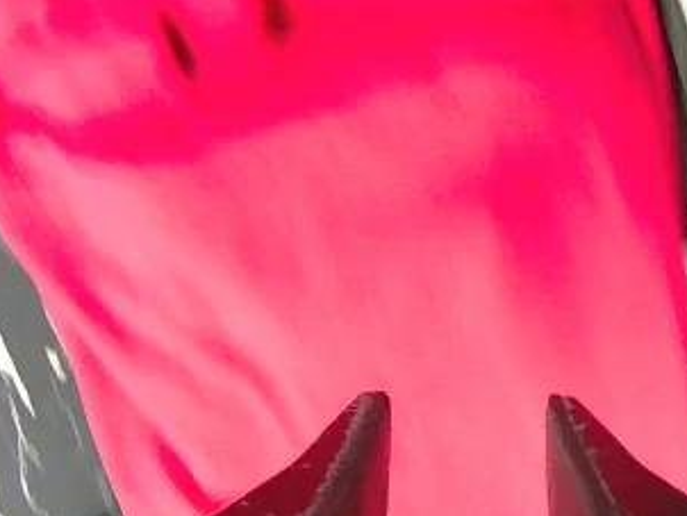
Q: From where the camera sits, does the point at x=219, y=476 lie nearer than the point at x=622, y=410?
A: Nope
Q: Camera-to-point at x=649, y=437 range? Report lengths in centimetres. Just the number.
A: 20.0
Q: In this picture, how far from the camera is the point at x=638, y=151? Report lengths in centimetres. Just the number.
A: 17.7
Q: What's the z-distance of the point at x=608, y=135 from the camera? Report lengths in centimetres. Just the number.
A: 17.8
